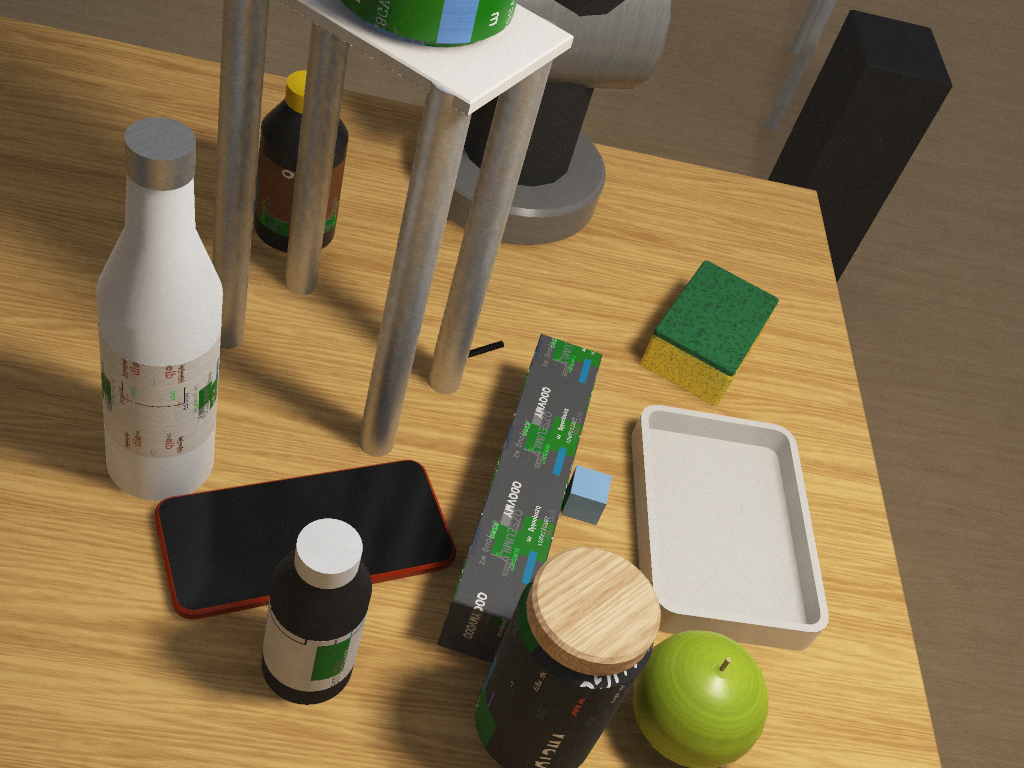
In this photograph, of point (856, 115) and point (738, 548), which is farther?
point (856, 115)

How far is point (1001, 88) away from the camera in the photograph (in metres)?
2.980

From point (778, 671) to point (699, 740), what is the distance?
112 mm

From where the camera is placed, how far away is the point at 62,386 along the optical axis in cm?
69.3

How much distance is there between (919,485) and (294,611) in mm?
1638

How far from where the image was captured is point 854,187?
1.964m

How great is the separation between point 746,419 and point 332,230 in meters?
0.316

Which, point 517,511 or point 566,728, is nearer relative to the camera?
point 566,728

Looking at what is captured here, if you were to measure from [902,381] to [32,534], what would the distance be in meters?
1.803

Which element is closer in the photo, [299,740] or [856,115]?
[299,740]

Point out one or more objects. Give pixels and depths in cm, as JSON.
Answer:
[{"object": "bottle", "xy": [316, 614], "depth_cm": 53.6}, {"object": "jar", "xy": [567, 659], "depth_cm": 50.9}]

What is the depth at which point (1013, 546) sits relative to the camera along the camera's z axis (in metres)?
1.924

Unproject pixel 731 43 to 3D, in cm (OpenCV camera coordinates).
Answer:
(53.5, -82.9, 282.5)

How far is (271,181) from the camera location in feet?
2.532

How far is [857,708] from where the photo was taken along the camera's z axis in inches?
26.28

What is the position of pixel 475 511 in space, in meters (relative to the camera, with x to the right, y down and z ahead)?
(-0.022, 0.077, 0.700)

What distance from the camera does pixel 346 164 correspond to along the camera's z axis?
88.9 centimetres

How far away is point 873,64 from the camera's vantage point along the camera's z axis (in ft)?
5.886
